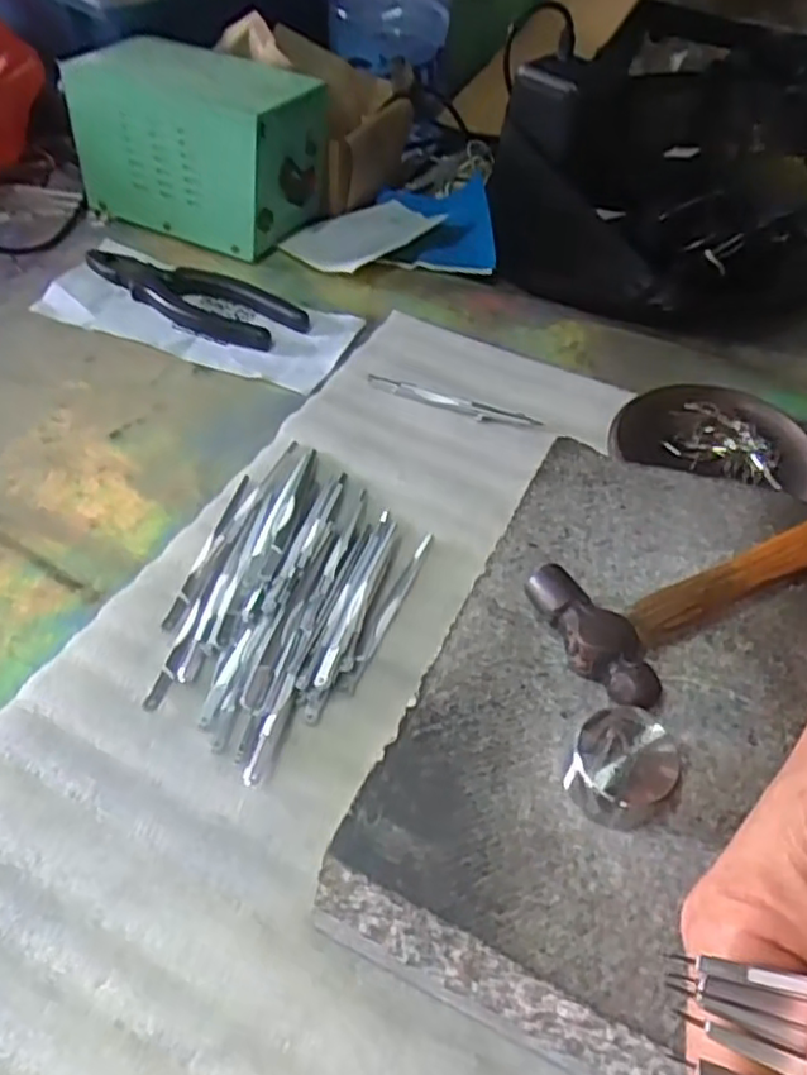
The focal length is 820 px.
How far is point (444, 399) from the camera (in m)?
0.49
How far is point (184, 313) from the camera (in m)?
0.55
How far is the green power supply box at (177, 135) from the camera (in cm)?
60.2
